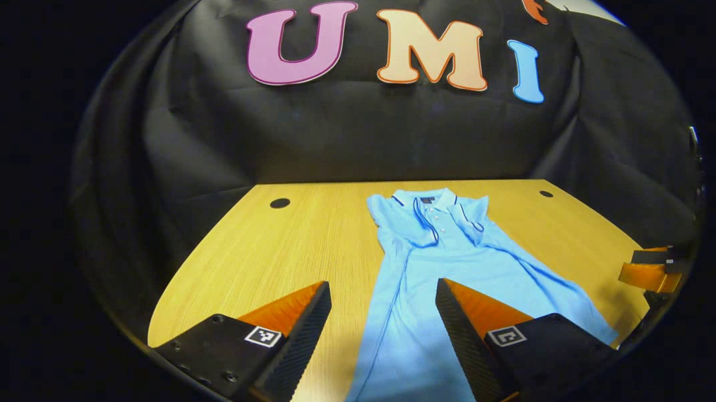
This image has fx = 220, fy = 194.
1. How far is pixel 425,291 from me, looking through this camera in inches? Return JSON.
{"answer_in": 10.3}
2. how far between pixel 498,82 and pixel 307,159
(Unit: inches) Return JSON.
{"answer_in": 25.0}
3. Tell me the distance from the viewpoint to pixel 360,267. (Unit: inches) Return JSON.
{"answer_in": 12.6}
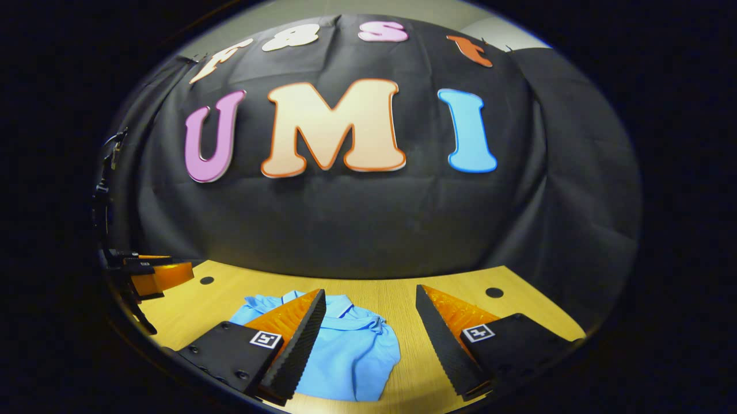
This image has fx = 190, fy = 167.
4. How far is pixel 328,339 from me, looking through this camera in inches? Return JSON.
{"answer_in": 10.0}
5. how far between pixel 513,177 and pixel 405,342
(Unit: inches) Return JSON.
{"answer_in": 23.4}
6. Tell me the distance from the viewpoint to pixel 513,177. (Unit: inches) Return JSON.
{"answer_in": 17.4}
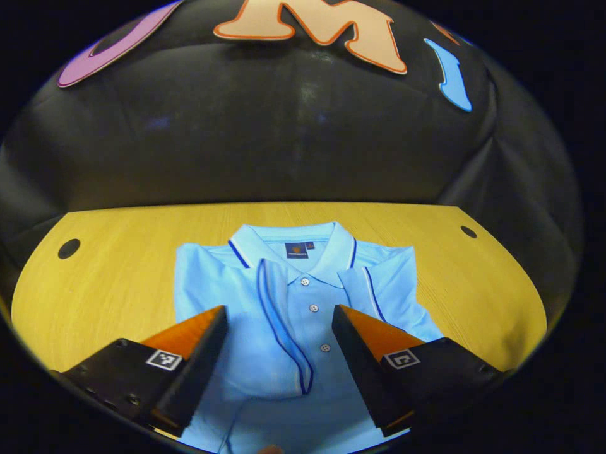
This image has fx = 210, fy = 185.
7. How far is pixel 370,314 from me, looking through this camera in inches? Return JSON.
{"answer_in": 6.2}
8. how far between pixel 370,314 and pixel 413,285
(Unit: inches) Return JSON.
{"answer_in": 2.9}
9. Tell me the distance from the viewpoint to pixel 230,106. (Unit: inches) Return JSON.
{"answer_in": 8.4}
